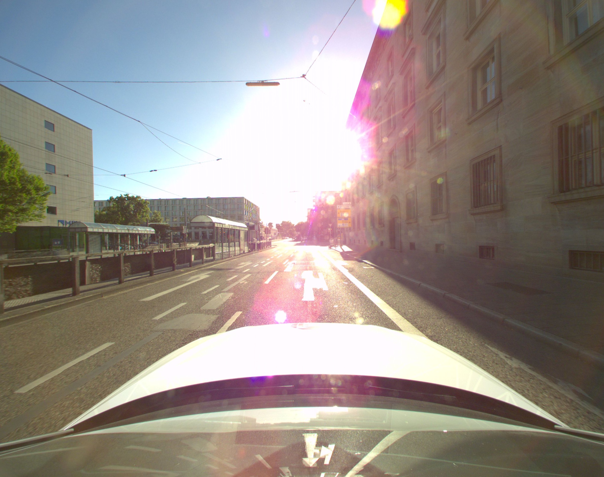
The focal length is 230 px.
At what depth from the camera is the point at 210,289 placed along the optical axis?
6814 mm

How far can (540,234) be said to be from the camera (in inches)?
286

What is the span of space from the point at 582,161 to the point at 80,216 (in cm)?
5873

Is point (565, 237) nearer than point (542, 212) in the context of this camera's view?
Yes

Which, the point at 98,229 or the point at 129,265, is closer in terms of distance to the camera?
the point at 129,265

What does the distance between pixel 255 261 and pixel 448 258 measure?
37.1 ft

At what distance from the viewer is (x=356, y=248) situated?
2612 cm

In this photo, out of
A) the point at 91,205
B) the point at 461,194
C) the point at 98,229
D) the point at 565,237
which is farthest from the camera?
the point at 91,205

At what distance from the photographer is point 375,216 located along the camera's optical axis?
2500 centimetres

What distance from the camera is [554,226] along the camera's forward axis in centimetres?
685

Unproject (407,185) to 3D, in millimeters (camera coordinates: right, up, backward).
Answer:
(7496, 3781, -16702)

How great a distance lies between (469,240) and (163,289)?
41.0 feet

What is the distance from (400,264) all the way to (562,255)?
5497 millimetres

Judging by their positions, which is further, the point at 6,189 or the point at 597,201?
the point at 6,189

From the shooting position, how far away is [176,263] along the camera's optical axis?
412 inches

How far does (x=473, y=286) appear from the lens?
6.16m

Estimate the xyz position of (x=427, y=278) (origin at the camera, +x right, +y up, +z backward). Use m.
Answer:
(4.06, -1.36, -7.59)

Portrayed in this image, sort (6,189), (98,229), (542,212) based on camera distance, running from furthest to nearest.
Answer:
(6,189) > (98,229) > (542,212)

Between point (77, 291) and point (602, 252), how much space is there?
44.6ft

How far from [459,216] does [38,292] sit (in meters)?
15.0

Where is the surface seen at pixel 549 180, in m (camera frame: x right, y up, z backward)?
(7.48, 1.71, -6.95)

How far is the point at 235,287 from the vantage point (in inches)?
276

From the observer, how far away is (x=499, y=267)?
8.48 metres
